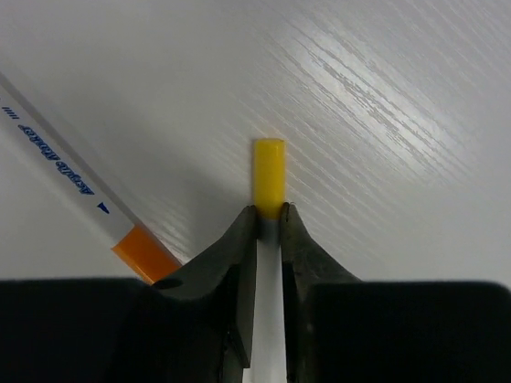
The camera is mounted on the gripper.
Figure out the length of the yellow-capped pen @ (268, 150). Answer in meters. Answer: ~0.033 m
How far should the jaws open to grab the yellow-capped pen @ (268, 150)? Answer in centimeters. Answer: ~1.3 cm
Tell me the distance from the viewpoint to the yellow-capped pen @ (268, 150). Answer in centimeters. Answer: ~14.3 cm
